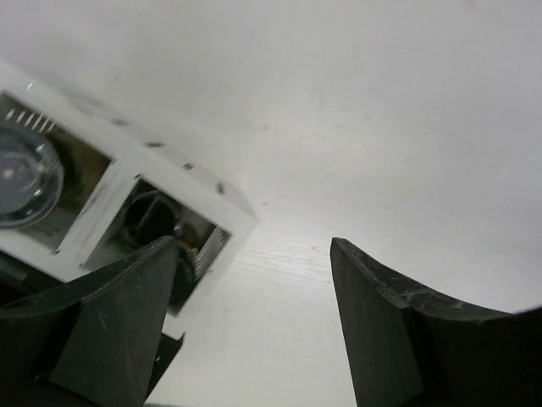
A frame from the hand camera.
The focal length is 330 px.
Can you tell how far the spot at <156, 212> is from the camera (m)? 0.224 m
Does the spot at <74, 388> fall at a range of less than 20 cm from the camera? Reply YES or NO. YES
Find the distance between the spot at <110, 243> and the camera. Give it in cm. 22.5 cm
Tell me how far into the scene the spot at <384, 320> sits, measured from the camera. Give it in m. 0.082 m
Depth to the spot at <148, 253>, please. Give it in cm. 12.0 cm
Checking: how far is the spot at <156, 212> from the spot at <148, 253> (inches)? 4.3 in
